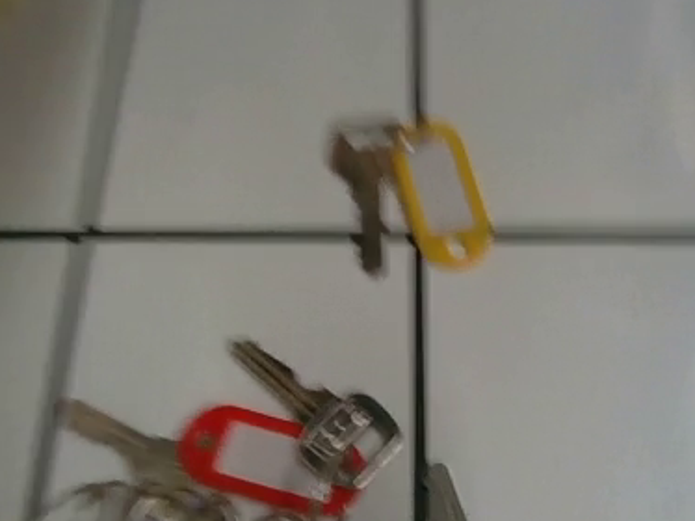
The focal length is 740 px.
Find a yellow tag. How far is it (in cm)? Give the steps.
Position in the image: (430, 198)
Opposite edges: (401, 208), (476, 184)
Apparent span = √((476 - 401)² + (208 - 184)²) = 79 px
Real span ≈ 2.4 cm
Depth = focal length · real span / apparent span = 740 · 2.4 / 79 = 22.5 cm
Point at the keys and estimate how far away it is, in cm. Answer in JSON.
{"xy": [275, 453], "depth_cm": 19.5}
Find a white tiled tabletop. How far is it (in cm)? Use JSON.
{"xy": [606, 69], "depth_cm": 24.0}
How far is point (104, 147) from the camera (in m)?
0.233
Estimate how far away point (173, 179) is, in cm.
22.8
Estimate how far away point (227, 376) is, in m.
0.203
